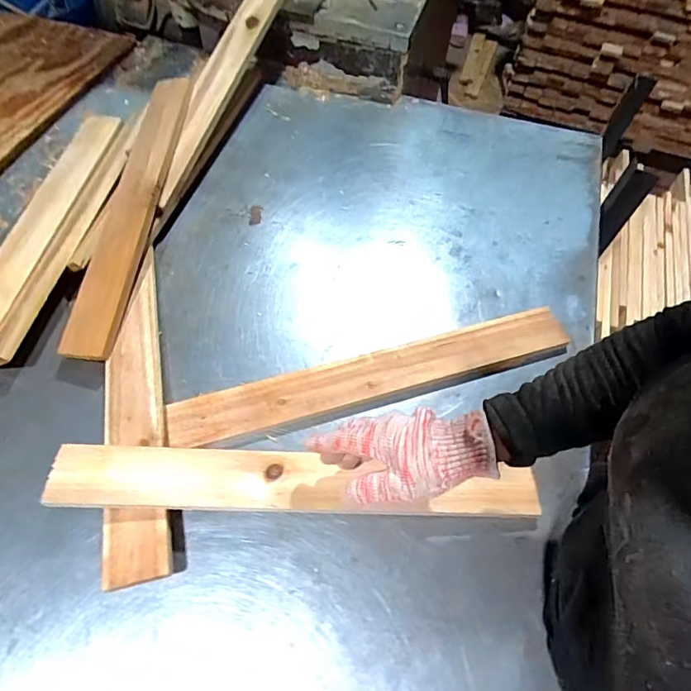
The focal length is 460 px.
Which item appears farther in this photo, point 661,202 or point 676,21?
point 676,21

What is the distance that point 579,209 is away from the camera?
0.743 metres

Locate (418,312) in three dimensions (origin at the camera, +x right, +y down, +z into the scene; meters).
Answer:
(0.099, -0.045, 0.629)

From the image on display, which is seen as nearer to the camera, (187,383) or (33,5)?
(187,383)

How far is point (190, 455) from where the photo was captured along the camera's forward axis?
476 mm

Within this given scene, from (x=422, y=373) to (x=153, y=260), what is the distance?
0.404 m

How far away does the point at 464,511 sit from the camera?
19.06 inches

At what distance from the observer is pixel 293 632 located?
449 millimetres

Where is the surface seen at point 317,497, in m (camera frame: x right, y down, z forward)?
(-0.028, 0.154, 0.471)

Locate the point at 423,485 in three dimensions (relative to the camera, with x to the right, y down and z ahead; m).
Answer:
(0.064, 0.115, 0.381)

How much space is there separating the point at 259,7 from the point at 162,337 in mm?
621

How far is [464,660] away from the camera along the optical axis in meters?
0.433

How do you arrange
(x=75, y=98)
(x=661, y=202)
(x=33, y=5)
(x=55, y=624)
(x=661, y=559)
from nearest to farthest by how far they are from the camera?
(x=661, y=559), (x=55, y=624), (x=75, y=98), (x=661, y=202), (x=33, y=5)

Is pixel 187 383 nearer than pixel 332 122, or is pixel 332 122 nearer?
pixel 187 383

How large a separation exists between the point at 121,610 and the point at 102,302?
341mm

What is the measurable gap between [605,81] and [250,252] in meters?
1.589

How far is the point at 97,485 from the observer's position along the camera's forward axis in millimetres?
444

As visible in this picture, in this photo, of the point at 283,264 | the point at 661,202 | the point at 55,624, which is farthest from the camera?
the point at 661,202

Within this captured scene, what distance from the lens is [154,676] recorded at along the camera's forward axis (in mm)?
431

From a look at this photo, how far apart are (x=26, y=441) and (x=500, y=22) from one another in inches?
106.87

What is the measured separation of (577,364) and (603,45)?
5.336 ft

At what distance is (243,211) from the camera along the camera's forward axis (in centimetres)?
71.7

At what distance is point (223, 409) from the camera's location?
1.754 ft
